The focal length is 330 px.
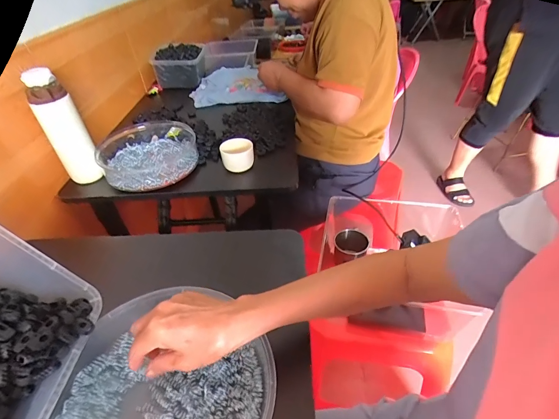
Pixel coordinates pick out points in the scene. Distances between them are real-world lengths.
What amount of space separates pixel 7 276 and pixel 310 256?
1.068m

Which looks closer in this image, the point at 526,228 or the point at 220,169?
the point at 526,228

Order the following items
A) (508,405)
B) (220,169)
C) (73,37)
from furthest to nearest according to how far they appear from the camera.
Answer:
(73,37)
(220,169)
(508,405)

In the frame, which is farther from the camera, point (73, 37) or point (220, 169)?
point (73, 37)

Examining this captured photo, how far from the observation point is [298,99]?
811 mm

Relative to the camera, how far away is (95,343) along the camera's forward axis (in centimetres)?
39.1

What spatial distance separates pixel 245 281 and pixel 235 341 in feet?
0.532

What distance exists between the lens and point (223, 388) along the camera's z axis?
347mm

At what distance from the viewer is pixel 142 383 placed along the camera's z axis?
0.359 m

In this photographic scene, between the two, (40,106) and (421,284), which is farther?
(40,106)

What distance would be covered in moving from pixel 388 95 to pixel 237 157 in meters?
0.524

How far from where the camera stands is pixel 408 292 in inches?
14.45

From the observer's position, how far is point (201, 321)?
0.315 metres

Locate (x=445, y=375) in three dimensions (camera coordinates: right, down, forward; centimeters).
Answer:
(34.2, 34.3, 67.6)

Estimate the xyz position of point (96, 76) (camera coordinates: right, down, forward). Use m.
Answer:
(-0.568, -0.411, 1.014)

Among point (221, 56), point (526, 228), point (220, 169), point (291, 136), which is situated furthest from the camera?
point (221, 56)

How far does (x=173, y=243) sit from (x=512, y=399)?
40.5 centimetres

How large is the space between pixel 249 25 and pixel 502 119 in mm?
1830

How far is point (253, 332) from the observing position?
12.58 inches

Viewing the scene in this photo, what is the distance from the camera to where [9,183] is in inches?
24.52

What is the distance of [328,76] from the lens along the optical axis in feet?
2.421

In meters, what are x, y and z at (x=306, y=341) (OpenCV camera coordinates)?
(0.034, 0.165, 0.411)

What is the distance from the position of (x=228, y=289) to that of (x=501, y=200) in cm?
217.6
